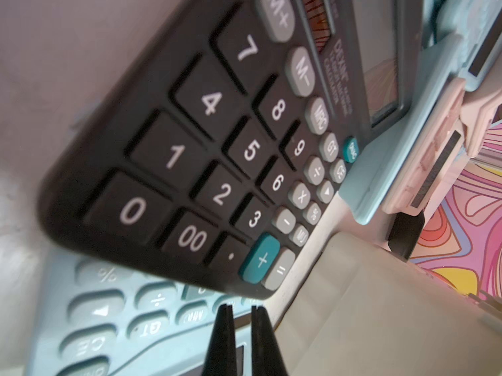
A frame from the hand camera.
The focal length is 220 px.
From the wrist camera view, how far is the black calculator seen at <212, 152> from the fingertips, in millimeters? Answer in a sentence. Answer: From the end effector fingertips to the black calculator seen at <212, 152> it is 69 millimeters.
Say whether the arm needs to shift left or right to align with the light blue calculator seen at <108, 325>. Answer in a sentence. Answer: In this image, the light blue calculator seen at <108, 325> sits on the gripper's left.
